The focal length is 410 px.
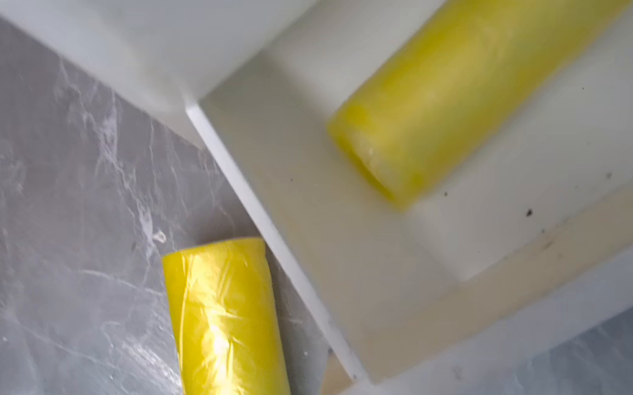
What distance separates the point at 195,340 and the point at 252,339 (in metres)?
0.027

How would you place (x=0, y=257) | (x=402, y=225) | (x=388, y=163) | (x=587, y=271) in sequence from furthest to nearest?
1. (x=0, y=257)
2. (x=402, y=225)
3. (x=388, y=163)
4. (x=587, y=271)

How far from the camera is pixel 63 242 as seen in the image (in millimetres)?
239

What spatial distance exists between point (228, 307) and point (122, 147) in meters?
0.126

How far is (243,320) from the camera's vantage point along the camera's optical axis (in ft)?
0.600

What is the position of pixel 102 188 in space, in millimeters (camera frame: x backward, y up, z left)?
(-240, 6, 135)

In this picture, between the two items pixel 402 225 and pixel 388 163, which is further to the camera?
pixel 402 225

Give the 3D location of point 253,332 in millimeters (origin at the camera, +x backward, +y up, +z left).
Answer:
(-183, -58, 30)

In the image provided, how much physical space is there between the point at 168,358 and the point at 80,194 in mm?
113

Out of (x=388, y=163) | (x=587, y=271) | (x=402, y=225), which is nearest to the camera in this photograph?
(x=587, y=271)

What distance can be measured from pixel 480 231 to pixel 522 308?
8.5cm

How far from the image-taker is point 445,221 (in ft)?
0.711

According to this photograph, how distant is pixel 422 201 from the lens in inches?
8.61

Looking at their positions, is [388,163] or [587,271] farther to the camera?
[388,163]

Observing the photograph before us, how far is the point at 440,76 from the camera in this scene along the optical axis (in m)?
0.178

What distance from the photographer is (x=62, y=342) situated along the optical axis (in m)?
0.230

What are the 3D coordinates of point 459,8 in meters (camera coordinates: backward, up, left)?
(-0.184, 0.067, -0.052)

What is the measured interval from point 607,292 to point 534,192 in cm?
9.0

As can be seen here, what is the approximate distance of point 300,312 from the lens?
0.219 metres

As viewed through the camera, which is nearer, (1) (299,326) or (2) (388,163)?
(2) (388,163)

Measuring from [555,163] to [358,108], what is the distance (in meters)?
0.098

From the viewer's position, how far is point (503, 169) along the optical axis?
0.217m

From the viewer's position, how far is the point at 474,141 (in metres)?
0.188
